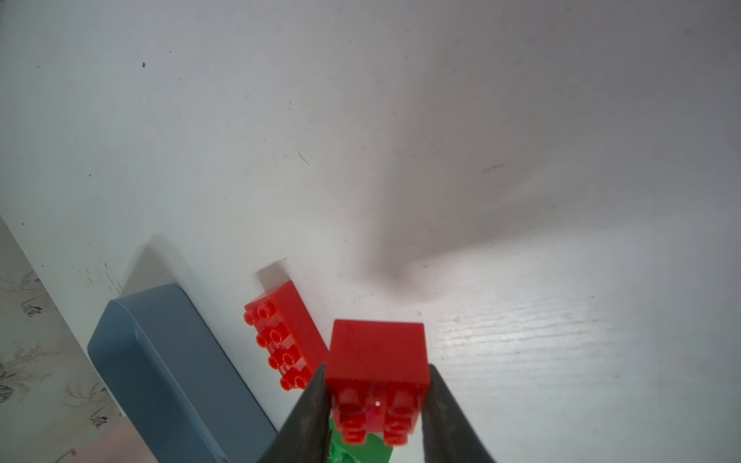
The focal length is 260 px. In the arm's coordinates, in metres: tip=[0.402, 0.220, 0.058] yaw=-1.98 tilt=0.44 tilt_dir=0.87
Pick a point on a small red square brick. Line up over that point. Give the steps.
Small red square brick: pixel (377, 355)
Where the gripper would land: (374, 377)
Error right in the picture: about 0.004 m
Error up in the picture: about 0.018 m
Picture right, in the arm's axes = (cos(yaw), sin(yaw)) = (cos(-1.98), sin(-1.98)) = (-0.398, -0.917)
Picture up, in the arm's axes = (-sin(yaw), cos(yaw)) = (0.917, -0.398)
Move = error right * picture right + error up * picture up = 0.004 * (-0.398, -0.917) + 0.018 * (0.917, -0.398) = (0.015, -0.011) m
Goal = tip + move = (0.402, 0.220) + (0.015, -0.011) = (0.417, 0.209) m
Length of the move = sqrt(0.015^2 + (-0.011)^2) = 0.019 m
Lined up before the move (within 0.02 m)? 0.019 < 0.02, so yes
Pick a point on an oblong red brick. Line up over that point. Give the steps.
Oblong red brick: pixel (282, 340)
Where the gripper would land: (374, 377)
Error right in the picture: about -0.078 m
Error up in the picture: about -0.036 m (measured in the arm's xy plane; from this camera angle, the point appears above the landing spot)
Picture right, in the arm's axes = (cos(yaw), sin(yaw)) = (cos(-1.98), sin(-1.98)) = (-0.398, -0.917)
Picture up, in the arm's axes = (-sin(yaw), cos(yaw)) = (0.917, -0.398)
Move = error right * picture right + error up * picture up = -0.078 * (-0.398, -0.917) + (-0.036) * (0.917, -0.398) = (-0.002, 0.086) m
Goal = tip + move = (0.402, 0.220) + (-0.002, 0.086) = (0.400, 0.306) m
Length of the move = sqrt((-0.002)^2 + 0.086^2) = 0.086 m
Lined up before the move (within 0.02 m)? 0.086 >= 0.02, so no
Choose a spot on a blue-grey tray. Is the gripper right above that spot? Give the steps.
Blue-grey tray: pixel (168, 361)
Where the gripper would land: (374, 377)
Error right in the picture: about -0.187 m
Error up in the picture: about -0.082 m (measured in the arm's xy plane; from this camera angle, the point appears above the landing spot)
Picture right, in the arm's axes = (cos(yaw), sin(yaw)) = (cos(-1.98), sin(-1.98)) = (-0.398, -0.917)
Picture up, in the arm's axes = (-sin(yaw), cos(yaw)) = (0.917, -0.398)
Move = error right * picture right + error up * picture up = -0.187 * (-0.398, -0.917) + (-0.082) * (0.917, -0.398) = (-0.001, 0.204) m
Goal = tip + move = (0.402, 0.220) + (-0.001, 0.204) = (0.401, 0.424) m
Length of the move = sqrt((-0.001)^2 + 0.204^2) = 0.204 m
Lined up (within 0.02 m)? 0.204 >= 0.02, so no
